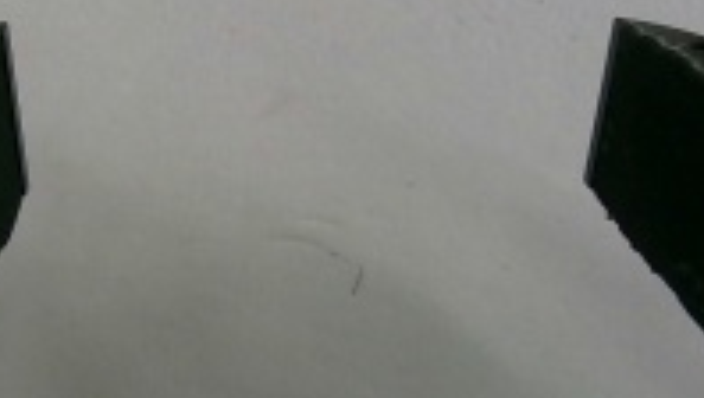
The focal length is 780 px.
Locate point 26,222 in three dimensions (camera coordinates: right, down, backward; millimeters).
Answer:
(-56, 4, -129)

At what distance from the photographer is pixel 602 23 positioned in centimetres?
17.3

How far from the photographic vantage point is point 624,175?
10.5cm

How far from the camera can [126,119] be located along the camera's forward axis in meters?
0.14

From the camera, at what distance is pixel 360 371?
5.03 inches

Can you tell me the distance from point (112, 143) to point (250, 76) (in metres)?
0.03

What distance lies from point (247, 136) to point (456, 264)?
0.04 meters

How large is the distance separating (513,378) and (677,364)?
28mm

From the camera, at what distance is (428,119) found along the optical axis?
15.4cm

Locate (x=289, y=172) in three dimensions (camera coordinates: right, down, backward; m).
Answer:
(-0.012, -0.005, -0.143)

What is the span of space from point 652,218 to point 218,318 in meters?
0.07

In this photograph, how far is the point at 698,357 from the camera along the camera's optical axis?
0.457ft

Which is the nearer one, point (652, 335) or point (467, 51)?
point (652, 335)

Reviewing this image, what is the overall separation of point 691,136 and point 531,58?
3.03 inches

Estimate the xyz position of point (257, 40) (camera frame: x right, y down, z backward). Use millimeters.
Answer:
(-20, -33, -157)

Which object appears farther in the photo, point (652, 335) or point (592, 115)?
point (592, 115)

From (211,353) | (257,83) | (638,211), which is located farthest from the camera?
(257,83)

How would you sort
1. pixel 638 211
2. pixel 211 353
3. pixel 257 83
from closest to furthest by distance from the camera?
pixel 638 211 < pixel 211 353 < pixel 257 83

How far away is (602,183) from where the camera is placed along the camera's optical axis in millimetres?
110

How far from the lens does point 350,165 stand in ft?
0.48

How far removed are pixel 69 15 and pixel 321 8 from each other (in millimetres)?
54

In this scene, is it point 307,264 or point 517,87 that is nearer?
point 307,264

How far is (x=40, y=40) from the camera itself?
148mm
